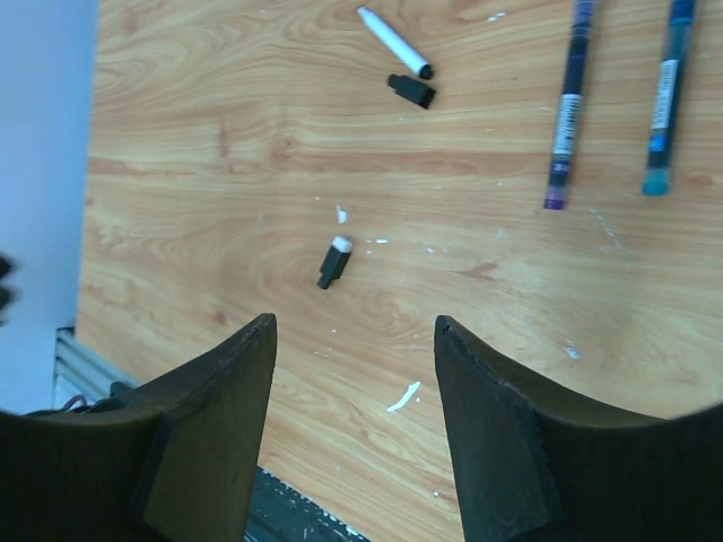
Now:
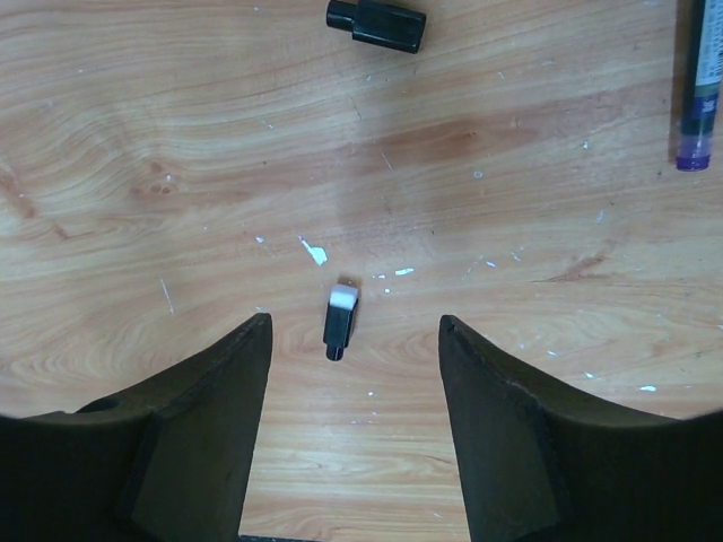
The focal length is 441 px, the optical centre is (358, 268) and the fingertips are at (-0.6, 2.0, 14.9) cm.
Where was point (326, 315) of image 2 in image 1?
[328, 252]
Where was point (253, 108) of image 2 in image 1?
[343, 122]
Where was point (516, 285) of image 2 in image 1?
[441, 270]
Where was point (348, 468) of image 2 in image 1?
[298, 394]
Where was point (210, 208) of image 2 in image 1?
[303, 172]
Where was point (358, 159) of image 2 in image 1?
[381, 162]
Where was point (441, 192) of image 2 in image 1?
[416, 193]
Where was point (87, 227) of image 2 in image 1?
[243, 168]
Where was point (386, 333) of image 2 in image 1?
[358, 284]
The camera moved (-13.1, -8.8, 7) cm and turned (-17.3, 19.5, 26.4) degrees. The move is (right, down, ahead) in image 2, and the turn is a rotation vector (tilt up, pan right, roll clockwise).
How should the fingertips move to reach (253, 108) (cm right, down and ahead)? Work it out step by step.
Same point in image 1: (343, 122)
Lens distortion: small
Corrected for the turn = (343, 122) rotated by (17.3, -19.5, -26.4) degrees = (51, -1)
Parallax in x = 51 - 253 = -202 px
Pixels from centre = 51 - 358 = -307 px
Depth = (focal length * move right - pixels from centre * move ahead) / parallax = (441 * (-13.1) - (-307) * 7) / (-202) = (-5777.1 - (-2149)) / (-202) = -3628.1 / (-202) = 18.0 cm
Right of the camera = (x - centre x) * depth / focal length = (253 - 358) * 18.0 / 441 = -4.3 cm
Down from the camera = (y - centre y) * depth / focal length = (108 - 268) * 18.0 / 441 = -6.5 cm
Offset = (right, down, depth) - fingertips = (-4.3, -6.5, 18.0) - (-0.6, 2.0, 14.9) = (-3.7, -8.5, 3.1) cm
Between the fingers? no
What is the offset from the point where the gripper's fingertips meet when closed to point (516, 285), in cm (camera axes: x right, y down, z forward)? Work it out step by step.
Same point in image 1: (441, 270)
Lens distortion: small
Corrected for the turn = (441, 270) rotated by (17.3, -19.5, -26.4) degrees = (254, 132)
Parallax in x = 254 - 516 = -262 px
Pixels from centre = 254 - 358 = -104 px
Depth = (focal length * move right - pixels from centre * move ahead) / parallax = (441 * (-13.1) - (-104) * 7) / (-262) = (-5777.1 - (-728)) / (-262) = -5049.1 / (-262) = 19.3 cm
Right of the camera = (x - centre x) * depth / focal length = (516 - 358) * 19.3 / 441 = 6.9 cm
Down from the camera = (y - centre y) * depth / focal length = (285 - 268) * 19.3 / 441 = 0.7 cm
Offset = (right, down, depth) - fingertips = (6.9, 0.7, 19.3) - (-0.6, 2.0, 14.9) = (7.5, -1.3, 4.4) cm
Between the fingers? no
